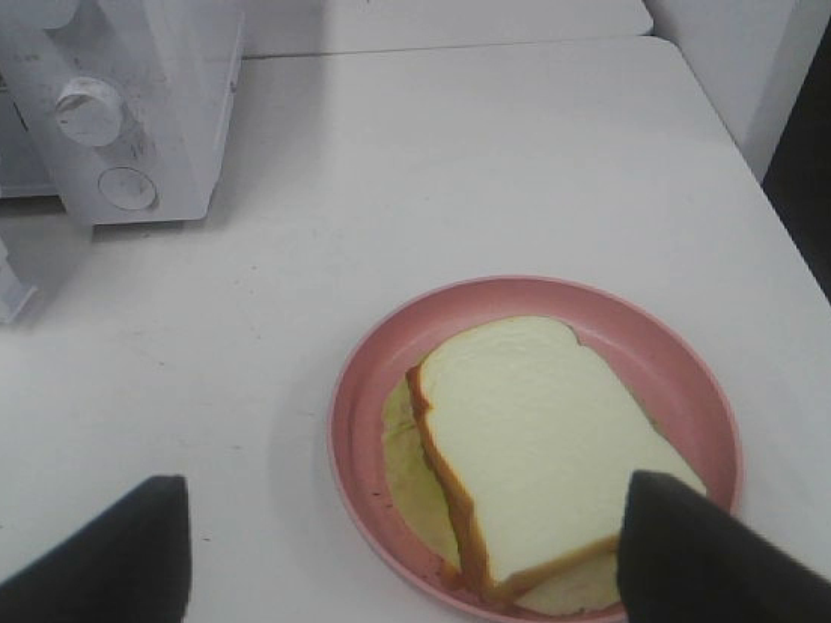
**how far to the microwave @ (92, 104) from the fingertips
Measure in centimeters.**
39.6 cm in a straight line.

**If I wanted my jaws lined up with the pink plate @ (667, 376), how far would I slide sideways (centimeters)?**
Roughly 15.2 cm right for the pink plate.

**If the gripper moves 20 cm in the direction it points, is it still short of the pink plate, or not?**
Yep

